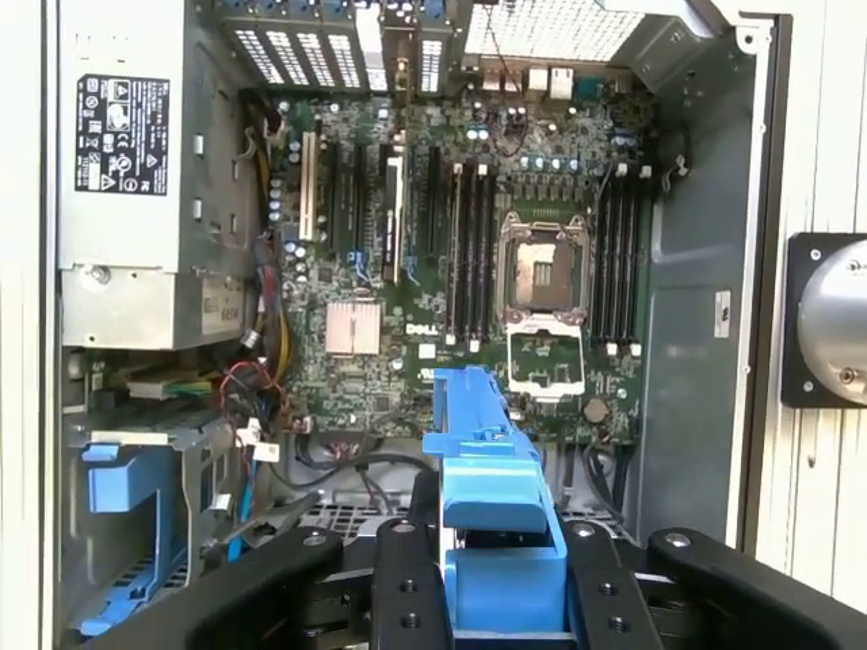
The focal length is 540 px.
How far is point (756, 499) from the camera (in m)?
0.32
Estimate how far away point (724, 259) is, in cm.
34.8
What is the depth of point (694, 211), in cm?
39.8
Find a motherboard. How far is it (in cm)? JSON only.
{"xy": [470, 230], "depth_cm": 45.4}
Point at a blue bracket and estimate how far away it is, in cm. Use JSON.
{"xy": [495, 488], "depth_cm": 10.6}
